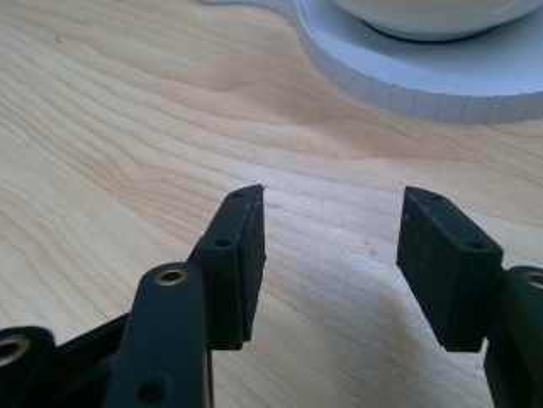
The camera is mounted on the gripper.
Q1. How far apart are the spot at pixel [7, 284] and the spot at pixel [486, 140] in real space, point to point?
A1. 19.4 centimeters.

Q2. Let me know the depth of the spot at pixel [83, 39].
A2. 23.5 centimeters.

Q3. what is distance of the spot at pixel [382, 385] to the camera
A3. 10.4 centimeters.

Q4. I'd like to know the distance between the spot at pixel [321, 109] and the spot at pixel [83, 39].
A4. 16.3 centimeters.

